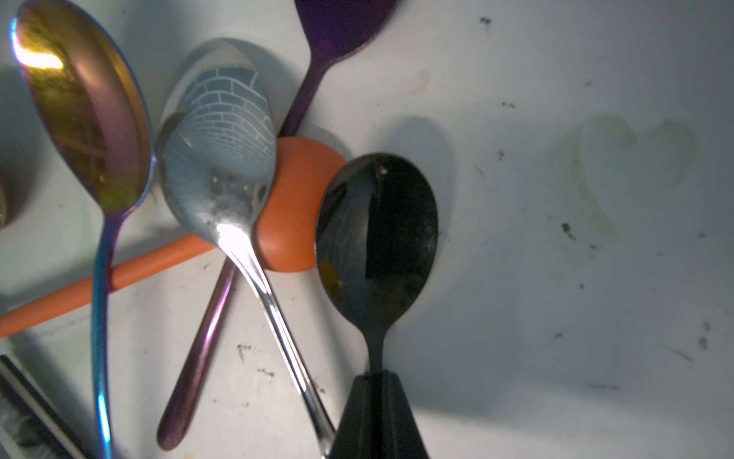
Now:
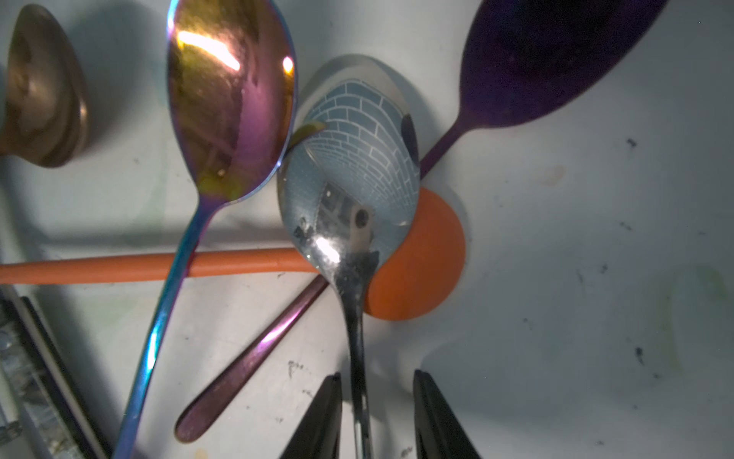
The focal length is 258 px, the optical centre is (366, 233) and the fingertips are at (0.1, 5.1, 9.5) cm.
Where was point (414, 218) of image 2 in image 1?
[278, 169]
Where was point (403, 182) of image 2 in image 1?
[269, 141]
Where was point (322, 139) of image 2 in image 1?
[196, 123]
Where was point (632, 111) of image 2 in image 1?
out of view
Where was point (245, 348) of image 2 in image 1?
[192, 344]
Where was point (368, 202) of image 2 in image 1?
[249, 173]
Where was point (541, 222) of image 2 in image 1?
[423, 131]
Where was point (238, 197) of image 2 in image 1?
[135, 203]
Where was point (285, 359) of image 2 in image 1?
[233, 344]
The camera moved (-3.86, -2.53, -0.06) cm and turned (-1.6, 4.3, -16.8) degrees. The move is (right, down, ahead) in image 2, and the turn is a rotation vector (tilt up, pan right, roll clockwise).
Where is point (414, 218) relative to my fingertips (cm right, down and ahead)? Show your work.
Match in image 1: (278, 169)
Lens distortion: small
With the camera's turn undone = (278, 169) rotated by (1.6, -4.3, 16.8) degrees = (280, 133)
Shift in x = 280 - 414 = -134 px
Pixels from centre = 280 - 366 = -86 px
Depth = (focal length * move right - pixels from centre * move ahead) / shift = (258 * (-3.86) - (-86) * (-0.06)) / (-134) = (-995.88 - 5.16) / (-134) = -1001.04 / (-134) = 7.5 cm
Right of the camera = (x - centre x) * depth / focal length = (414 - 366) * 7.5 / 258 = 1.4 cm
Down from the camera = (y - centre y) * depth / focal length = (218 - 233) * 7.5 / 258 = -0.4 cm
Offset = (right, down, depth) - fingertips = (1.4, -0.4, 7.5) - (0.1, 5.1, 9.5) = (1.3, -5.5, -2.0) cm
Would closing now pinch that exact spot? no
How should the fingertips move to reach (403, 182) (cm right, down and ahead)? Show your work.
Match in image 1: (269, 141)
Lens distortion: small
With the camera's turn undone = (269, 141) rotated by (1.6, -4.3, 16.8) degrees = (279, 102)
Shift in x = 279 - 403 = -124 px
Pixels from centre = 279 - 366 = -87 px
Depth = (focal length * move right - pixels from centre * move ahead) / shift = (258 * (-3.86) - (-87) * (-0.06)) / (-124) = (-995.88 - 5.22) / (-124) = -1001.1 / (-124) = 8.1 cm
Right of the camera = (x - centre x) * depth / focal length = (403 - 366) * 8.1 / 258 = 1.2 cm
Down from the camera = (y - centre y) * depth / focal length = (182 - 233) * 8.1 / 258 = -1.6 cm
Offset = (right, down, depth) - fingertips = (1.2, -1.6, 8.1) - (0.1, 5.1, 9.5) = (1.1, -6.7, -1.4) cm
Would closing now pinch that exact spot? no
